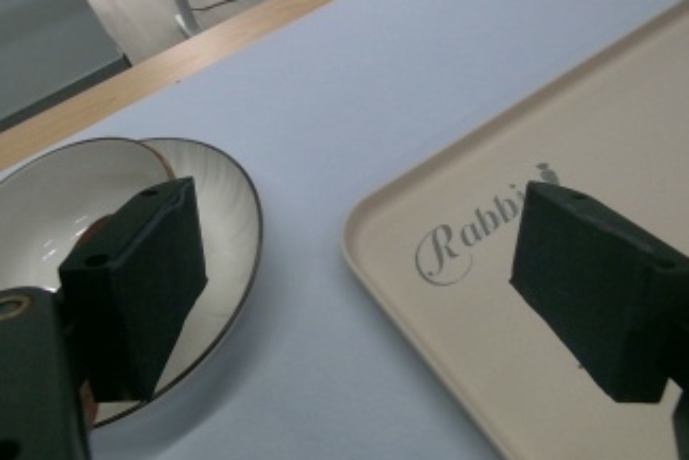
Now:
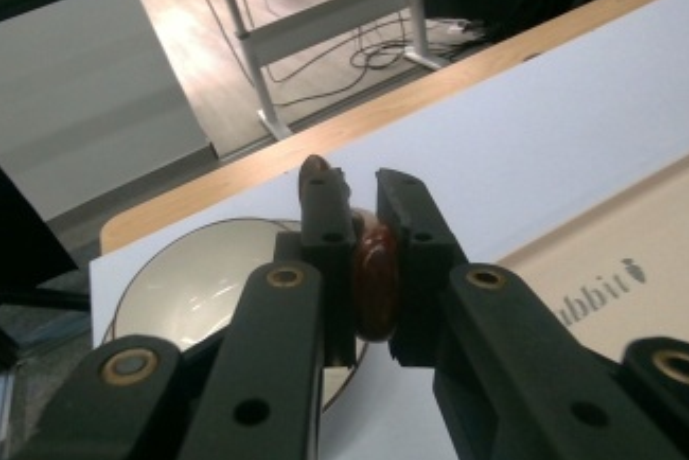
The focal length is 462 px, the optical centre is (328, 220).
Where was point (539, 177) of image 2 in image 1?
[457, 75]
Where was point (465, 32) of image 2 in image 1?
out of view
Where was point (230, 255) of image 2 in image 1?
[90, 184]
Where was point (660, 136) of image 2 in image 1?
[585, 25]
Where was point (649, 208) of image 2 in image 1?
[569, 106]
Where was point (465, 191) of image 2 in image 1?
[376, 95]
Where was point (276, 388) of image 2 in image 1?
on the gripper
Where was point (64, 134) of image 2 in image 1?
out of view
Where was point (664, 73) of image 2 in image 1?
out of view
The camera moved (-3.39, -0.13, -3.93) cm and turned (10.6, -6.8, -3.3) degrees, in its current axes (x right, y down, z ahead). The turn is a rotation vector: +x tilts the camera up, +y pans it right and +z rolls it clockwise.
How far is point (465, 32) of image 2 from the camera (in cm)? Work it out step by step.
Match in image 1: out of view, so can't triangulate
Depth by eye ≈ 226.2 cm
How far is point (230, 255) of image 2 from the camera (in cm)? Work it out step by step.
Match in image 1: (90, 184)
Lens distortion: small
Without the rotation = (90, 184) rotated by (-10.6, 6.8, 3.3) degrees = (156, 258)
Shift in x = 156 − 230 = -74 px
Pixels from centre = 156 − 328 = -172 px
Depth = (focal length × move right − pixels from centre × move ahead) / shift = (462 × (-3.39) − (-172) × (-3.93)) / (-74) = (-1566.18 − 675.96) / (-74) = -2242.14 / (-74) = 30.3 cm
